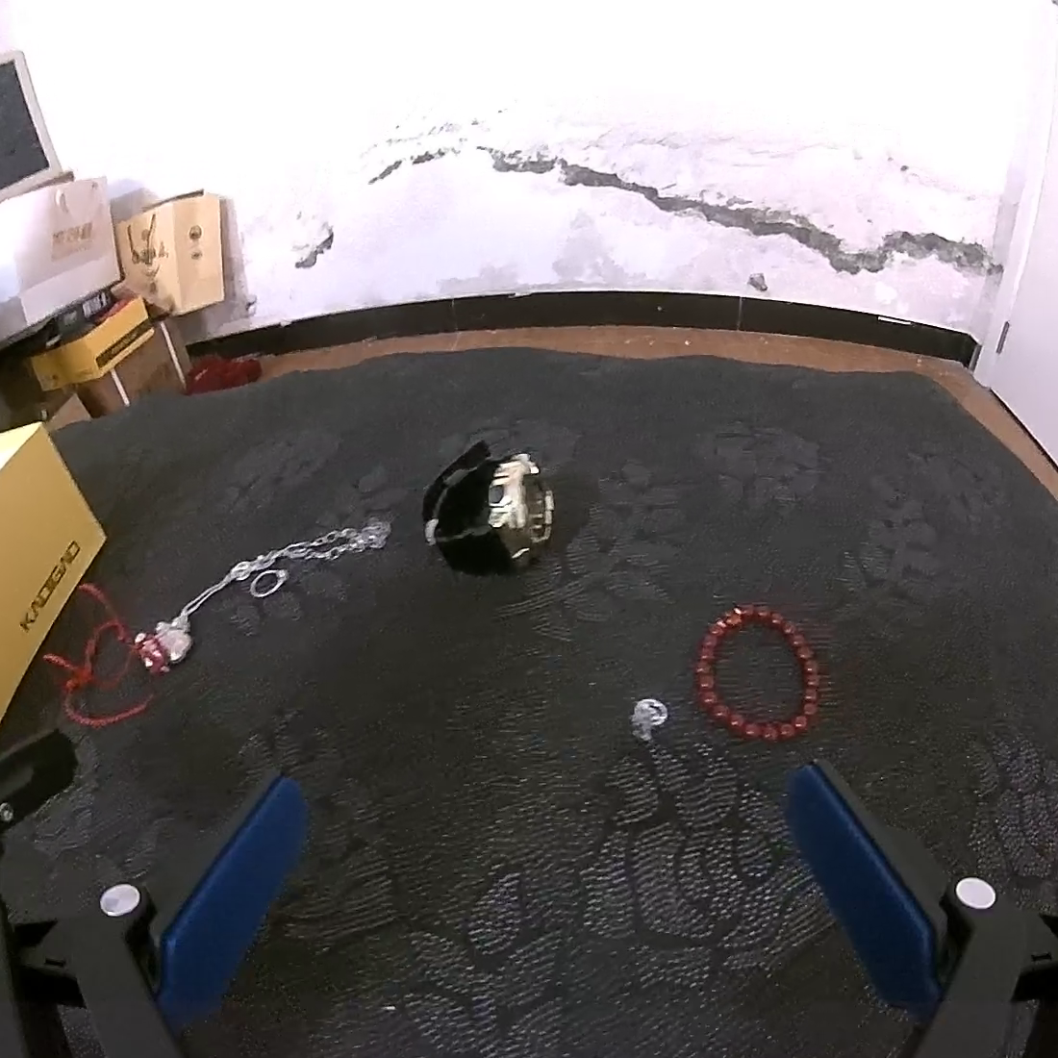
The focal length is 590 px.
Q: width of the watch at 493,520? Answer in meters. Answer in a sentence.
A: A gripper closing on the watch at 493,520 needs an opening of about 0.067m.
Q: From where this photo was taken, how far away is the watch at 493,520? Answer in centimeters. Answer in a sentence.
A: Along the camera's viewing axis, the watch at 493,520 is 27.6cm out.
